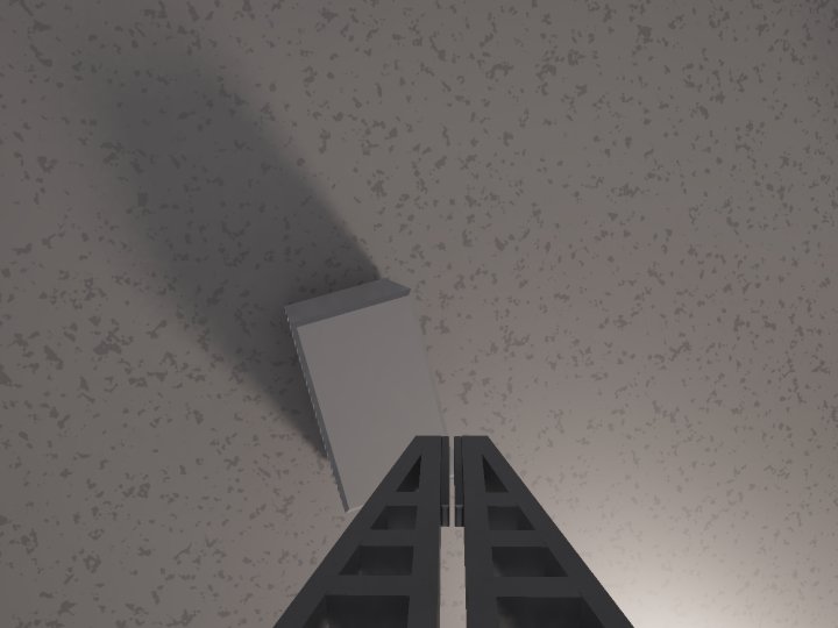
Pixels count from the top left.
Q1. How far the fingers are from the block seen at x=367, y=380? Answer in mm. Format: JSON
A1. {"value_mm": 55}

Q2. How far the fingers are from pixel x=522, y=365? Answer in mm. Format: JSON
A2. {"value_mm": 106}

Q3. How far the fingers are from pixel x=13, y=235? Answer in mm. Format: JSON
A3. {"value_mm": 137}

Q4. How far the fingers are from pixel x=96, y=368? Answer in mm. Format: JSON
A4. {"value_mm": 120}

